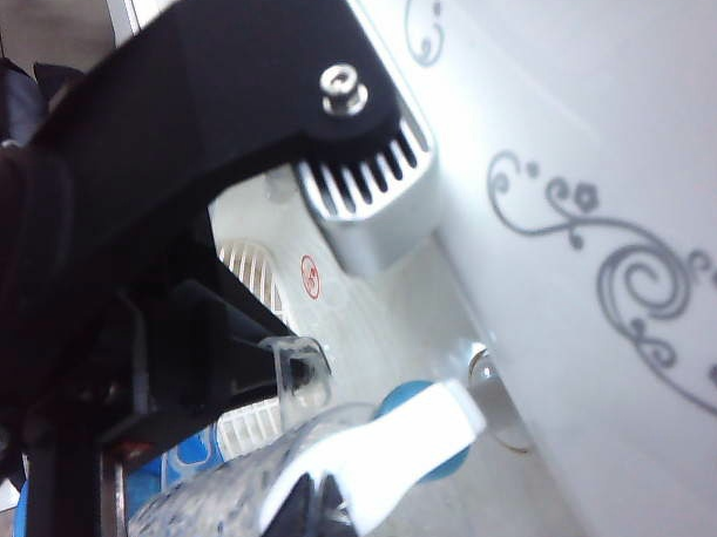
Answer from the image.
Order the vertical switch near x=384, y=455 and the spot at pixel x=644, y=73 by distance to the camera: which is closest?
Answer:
spot at pixel x=644, y=73
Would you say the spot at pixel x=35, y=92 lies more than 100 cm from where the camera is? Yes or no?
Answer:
no
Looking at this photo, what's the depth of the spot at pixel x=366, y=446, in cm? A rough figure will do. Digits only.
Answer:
11
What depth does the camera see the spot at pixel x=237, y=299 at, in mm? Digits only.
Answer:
163
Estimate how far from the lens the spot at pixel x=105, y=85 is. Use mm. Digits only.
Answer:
110
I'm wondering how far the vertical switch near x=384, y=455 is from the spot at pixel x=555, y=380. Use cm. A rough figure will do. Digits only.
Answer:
4
